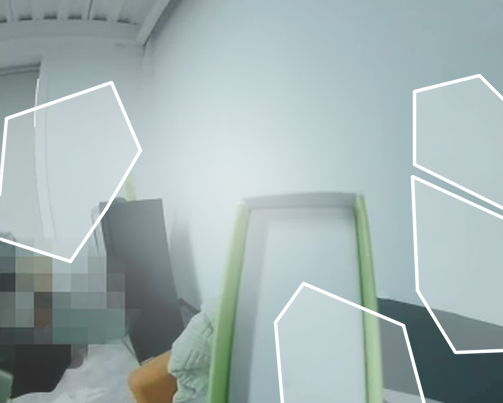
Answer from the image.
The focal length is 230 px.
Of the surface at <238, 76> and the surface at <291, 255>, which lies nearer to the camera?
the surface at <291, 255>
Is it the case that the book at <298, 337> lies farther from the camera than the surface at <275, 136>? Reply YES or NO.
NO
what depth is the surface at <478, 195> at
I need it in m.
0.388 m
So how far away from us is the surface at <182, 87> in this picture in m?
1.723 m
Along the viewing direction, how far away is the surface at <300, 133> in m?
0.854 m
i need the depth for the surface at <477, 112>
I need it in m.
0.395 m
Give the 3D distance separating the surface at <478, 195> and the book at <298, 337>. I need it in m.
0.595 m
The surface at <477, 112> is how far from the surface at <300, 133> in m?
0.563 m
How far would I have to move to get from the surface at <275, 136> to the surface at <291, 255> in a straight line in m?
0.926 m
